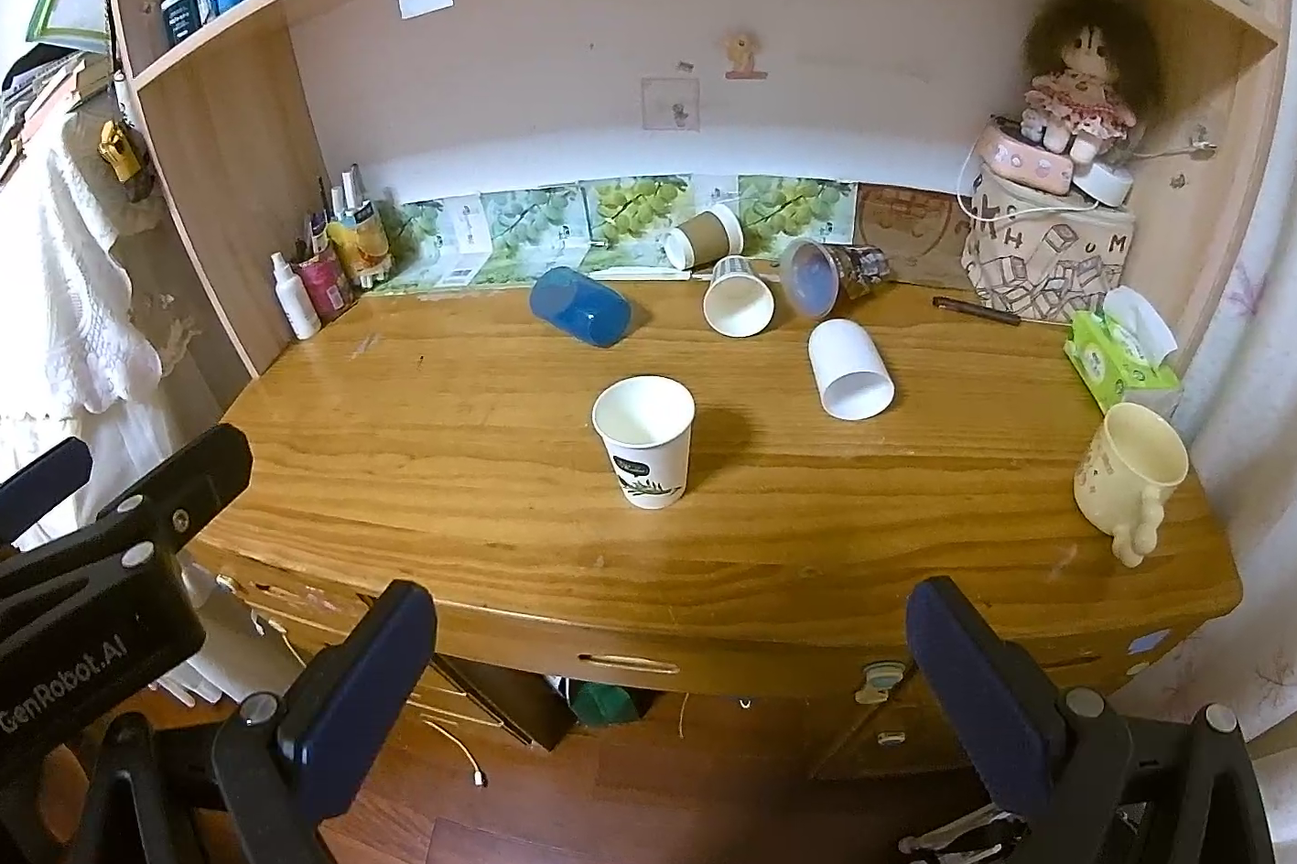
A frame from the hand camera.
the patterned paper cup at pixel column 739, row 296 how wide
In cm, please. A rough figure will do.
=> 7 centimetres or so.
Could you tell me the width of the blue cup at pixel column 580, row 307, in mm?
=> Just about 65 millimetres.
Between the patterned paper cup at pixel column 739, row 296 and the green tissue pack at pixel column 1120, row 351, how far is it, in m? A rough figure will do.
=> Around 0.42 metres, point to point.
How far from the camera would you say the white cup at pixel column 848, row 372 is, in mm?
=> Estimated at 458 millimetres.
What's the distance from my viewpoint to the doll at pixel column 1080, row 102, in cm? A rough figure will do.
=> Its depth is about 42 centimetres.
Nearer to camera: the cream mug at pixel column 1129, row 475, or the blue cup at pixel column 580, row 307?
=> The cream mug is the nearer one.
